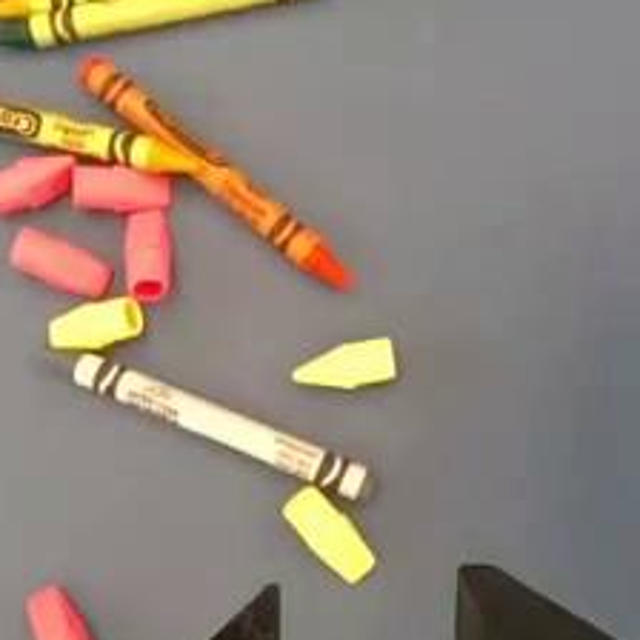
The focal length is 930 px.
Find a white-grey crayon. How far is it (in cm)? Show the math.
Pixel: (212, 421)
Opposite edges: (73, 363), (367, 489)
Size in the image = √((367 − 73)² + (489 − 363)²) = 320 px
Physical size ≈ 8.0 cm
Distance = focal length × physical size / size in the image = 930 × 8.0 / 320 = 23.2 cm
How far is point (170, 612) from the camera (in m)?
0.229
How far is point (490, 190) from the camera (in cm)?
23.5
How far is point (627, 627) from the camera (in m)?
0.218
